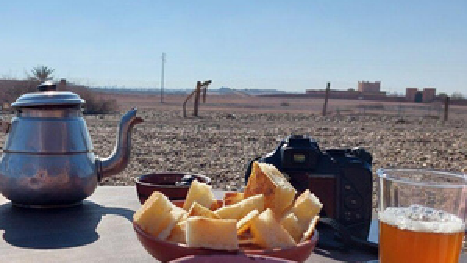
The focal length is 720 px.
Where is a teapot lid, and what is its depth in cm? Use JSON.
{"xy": [49, 97], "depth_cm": 86.2}
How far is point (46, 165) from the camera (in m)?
0.854
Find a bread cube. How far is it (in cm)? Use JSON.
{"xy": [213, 234], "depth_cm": 56.5}
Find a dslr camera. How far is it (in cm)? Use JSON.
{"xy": [328, 179], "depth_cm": 78.3}
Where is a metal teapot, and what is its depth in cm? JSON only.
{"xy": [49, 147], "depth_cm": 85.8}
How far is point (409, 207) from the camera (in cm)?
57.8
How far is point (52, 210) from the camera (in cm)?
88.5
